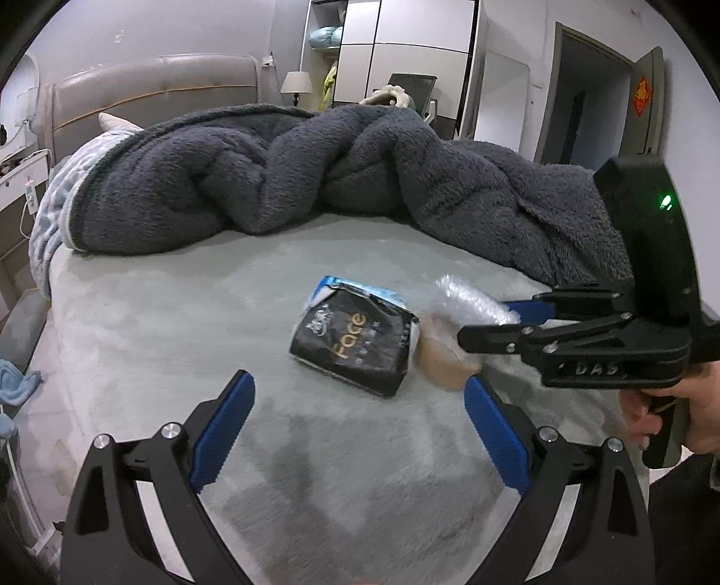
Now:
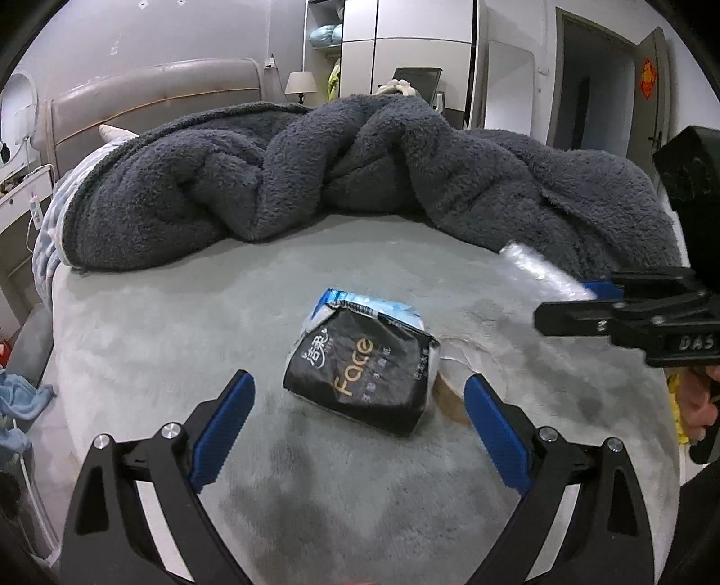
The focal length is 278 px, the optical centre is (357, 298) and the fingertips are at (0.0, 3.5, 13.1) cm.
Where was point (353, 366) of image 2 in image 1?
[348, 335]
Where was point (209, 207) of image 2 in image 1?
[217, 200]
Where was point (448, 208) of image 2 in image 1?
[432, 212]
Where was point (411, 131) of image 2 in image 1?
[402, 142]
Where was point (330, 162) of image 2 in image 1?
[329, 165]
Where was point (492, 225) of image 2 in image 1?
[471, 229]
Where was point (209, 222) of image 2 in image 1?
[215, 215]
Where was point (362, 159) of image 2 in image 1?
[357, 164]
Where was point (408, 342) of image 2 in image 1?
[394, 318]
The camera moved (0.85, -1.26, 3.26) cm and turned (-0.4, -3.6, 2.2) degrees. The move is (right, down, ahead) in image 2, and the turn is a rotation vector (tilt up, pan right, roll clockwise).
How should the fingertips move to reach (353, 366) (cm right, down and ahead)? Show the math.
In image 1: (348, 335)
Lens distortion: small
Corrected for the turn = (348, 335) rotated by (0.4, 3.6, -2.2) degrees = (367, 333)
Shift in y = 333 - 366 = -33 px
Pixels from centre = 333 - 298 = 35 px
Depth = (focal length * move down - pixels from centre * move ahead) / shift = (278 * (-1.26) - 35 * 3.26) / (-33) = (-350.28 - 114.1) / (-33) = -464.38 / (-33) = 14.1 cm
Right of the camera ≈ -0.2 cm
Down from the camera ≈ 3.6 cm
Offset = (right, down, depth) - fingertips = (-0.2, 3.6, 14.1) - (0.0, 3.5, 13.1) = (-0.2, 0.1, 1.0) cm
Between the fingers? maybe
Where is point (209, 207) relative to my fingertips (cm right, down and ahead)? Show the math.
In image 1: (217, 200)
Lens distortion: large, but it mostly cancels out here
Corrected for the turn = (217, 200) rotated by (0.4, 3.6, -2.2) degrees = (234, 206)
Shift in x = 234 - 209 = 25 px
Pixels from centre = 234 - 357 = -123 px
Depth = (focal length * move right - pixels from centre * move ahead) / shift = (278 * 0.85 - (-123) * 3.26) / 25 = (236.3 - (-400.98)) / 25 = 637.28 / 25 = 25.5 cm
Right of the camera ≈ -15.8 cm
Down from the camera ≈ -9.7 cm
Offset = (right, down, depth) - fingertips = (-15.8, -9.7, 25.5) - (0.0, 3.5, 13.1) = (-15.8, -13.2, 12.4) cm
Between the fingers? no
